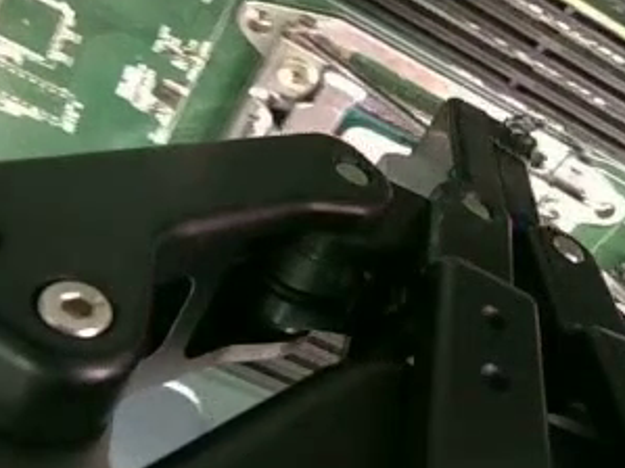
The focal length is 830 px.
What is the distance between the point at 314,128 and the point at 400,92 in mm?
21

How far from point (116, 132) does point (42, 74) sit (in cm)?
2.1

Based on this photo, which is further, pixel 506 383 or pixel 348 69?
pixel 348 69

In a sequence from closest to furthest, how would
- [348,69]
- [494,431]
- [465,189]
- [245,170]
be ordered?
[494,431], [245,170], [465,189], [348,69]

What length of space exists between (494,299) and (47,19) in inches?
5.43

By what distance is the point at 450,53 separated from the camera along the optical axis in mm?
174

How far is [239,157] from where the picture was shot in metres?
0.103

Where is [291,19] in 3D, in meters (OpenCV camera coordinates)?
(-0.004, -0.046, 0.178)

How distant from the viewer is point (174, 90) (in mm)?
197

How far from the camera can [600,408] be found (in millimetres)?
89

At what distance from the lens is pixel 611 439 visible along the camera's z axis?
8.5 cm

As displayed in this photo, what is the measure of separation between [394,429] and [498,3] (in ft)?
0.366

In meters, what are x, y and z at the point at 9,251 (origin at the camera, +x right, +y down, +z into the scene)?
(-0.026, 0.001, 0.076)

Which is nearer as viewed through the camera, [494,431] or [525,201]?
[494,431]

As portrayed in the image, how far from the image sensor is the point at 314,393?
0.082m

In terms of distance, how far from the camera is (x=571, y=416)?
0.309 ft

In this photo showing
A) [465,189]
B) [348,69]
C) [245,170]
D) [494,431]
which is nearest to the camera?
[494,431]

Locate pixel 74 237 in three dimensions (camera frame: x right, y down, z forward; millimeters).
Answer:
(-22, 0, 80)

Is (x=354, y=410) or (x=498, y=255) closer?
(x=354, y=410)

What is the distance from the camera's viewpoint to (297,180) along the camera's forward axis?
0.104 meters

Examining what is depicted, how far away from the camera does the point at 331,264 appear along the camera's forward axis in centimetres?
10.7

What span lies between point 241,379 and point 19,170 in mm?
175

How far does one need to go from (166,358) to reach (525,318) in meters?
0.041
